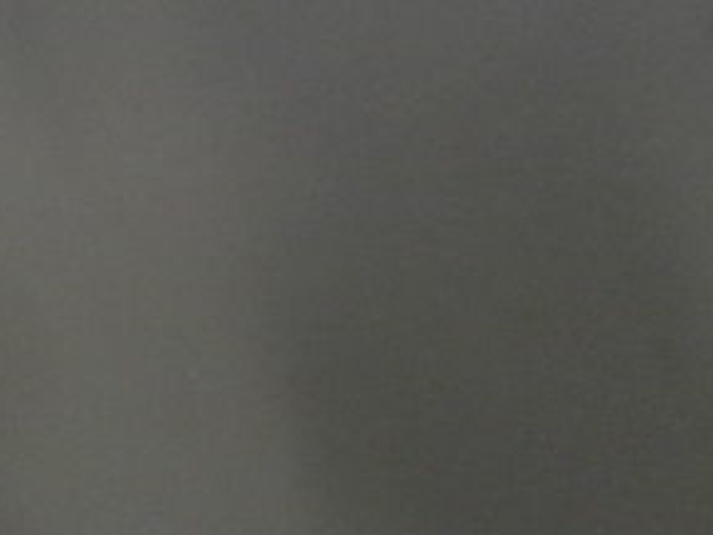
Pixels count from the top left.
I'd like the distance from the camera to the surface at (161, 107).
around 0.35 meters
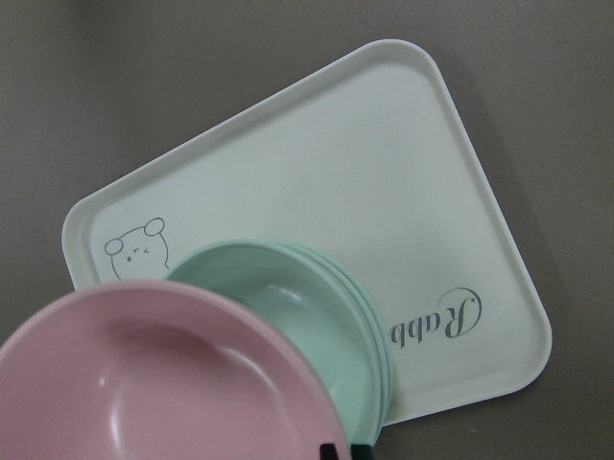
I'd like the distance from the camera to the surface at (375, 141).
around 0.28 meters
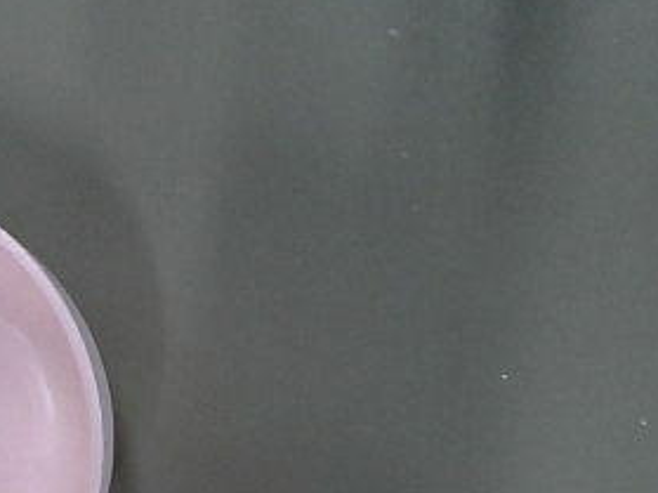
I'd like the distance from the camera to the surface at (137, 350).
around 0.32 meters
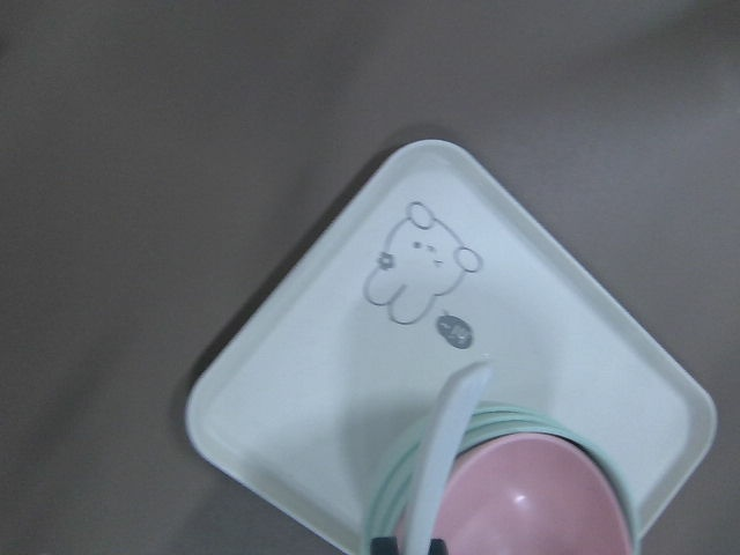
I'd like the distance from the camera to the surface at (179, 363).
around 0.29 meters
